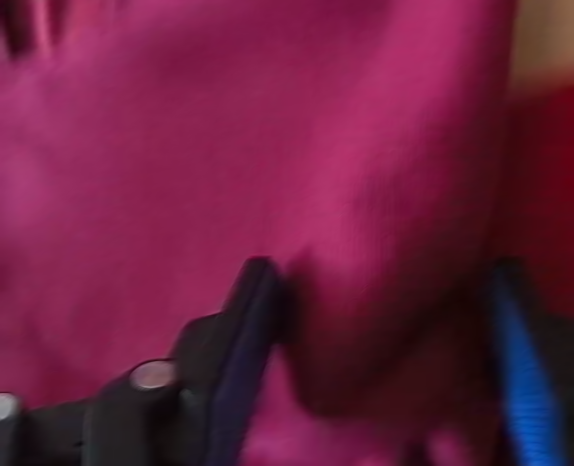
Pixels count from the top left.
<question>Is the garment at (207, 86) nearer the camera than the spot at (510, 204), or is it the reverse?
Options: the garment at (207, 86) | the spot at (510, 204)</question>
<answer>the spot at (510, 204)</answer>
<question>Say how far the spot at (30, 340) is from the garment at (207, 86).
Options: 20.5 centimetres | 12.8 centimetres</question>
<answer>12.8 centimetres</answer>
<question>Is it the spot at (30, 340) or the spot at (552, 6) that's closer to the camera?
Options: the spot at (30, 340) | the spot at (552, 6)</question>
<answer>the spot at (552, 6)</answer>
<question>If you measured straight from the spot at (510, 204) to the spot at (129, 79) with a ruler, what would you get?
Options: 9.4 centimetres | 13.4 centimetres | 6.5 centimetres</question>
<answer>13.4 centimetres</answer>
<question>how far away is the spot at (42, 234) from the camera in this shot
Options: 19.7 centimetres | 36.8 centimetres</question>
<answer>19.7 centimetres</answer>
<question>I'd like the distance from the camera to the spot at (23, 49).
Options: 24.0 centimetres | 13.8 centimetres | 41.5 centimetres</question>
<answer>24.0 centimetres</answer>
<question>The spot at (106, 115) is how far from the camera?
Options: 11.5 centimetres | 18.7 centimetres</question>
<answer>18.7 centimetres</answer>
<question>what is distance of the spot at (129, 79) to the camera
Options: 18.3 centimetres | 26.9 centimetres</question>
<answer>18.3 centimetres</answer>
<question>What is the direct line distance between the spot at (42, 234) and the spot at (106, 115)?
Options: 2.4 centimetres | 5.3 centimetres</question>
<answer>5.3 centimetres</answer>
